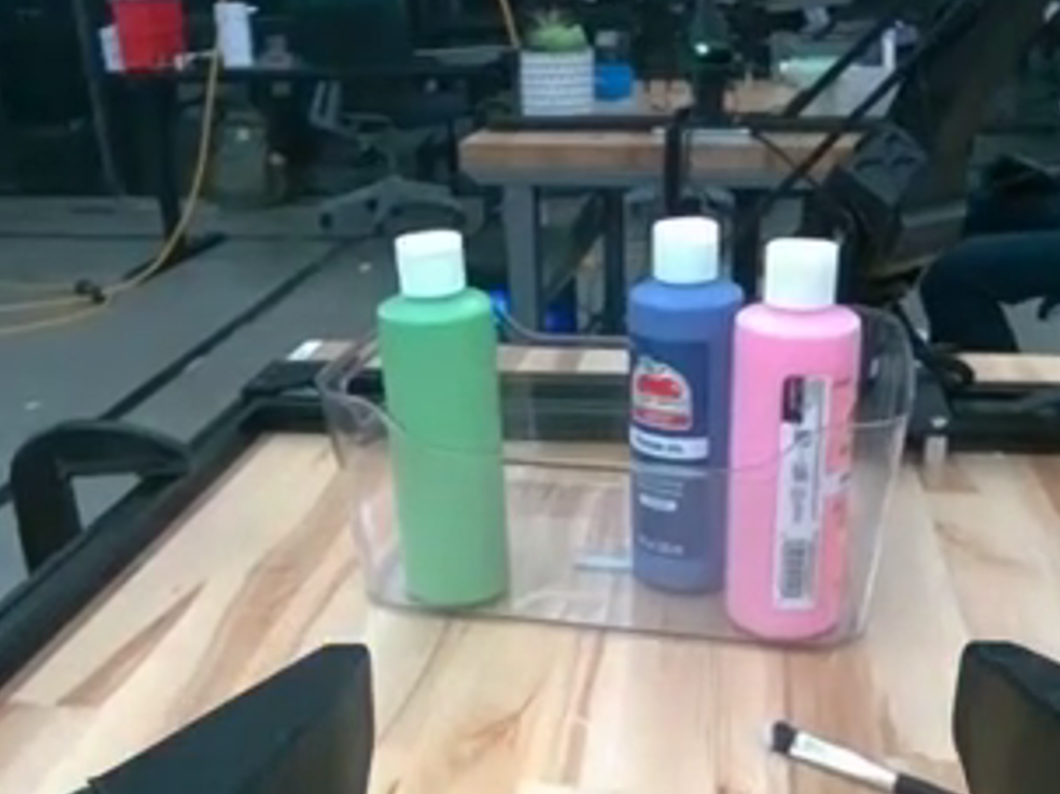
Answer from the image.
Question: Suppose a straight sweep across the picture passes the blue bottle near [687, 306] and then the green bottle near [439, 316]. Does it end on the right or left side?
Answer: left

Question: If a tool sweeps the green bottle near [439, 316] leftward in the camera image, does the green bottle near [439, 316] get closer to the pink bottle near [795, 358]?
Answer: no

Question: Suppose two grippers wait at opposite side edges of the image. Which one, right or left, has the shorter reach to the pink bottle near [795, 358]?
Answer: right

